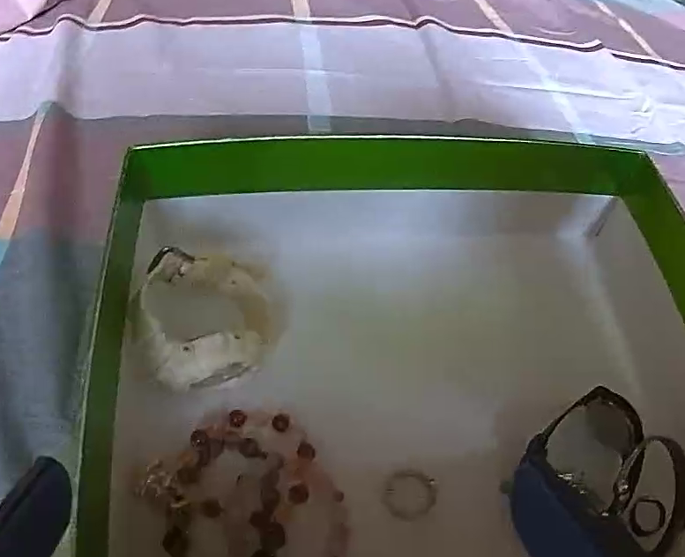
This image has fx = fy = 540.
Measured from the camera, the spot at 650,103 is 0.44 metres away.
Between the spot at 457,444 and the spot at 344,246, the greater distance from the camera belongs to the spot at 344,246.
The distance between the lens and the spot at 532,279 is 0.30 metres.
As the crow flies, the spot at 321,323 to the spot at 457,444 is 0.09 metres.
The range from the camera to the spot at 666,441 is 0.21 metres.
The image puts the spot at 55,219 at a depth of 0.29 metres.
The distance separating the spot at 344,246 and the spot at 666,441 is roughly 0.20 metres.
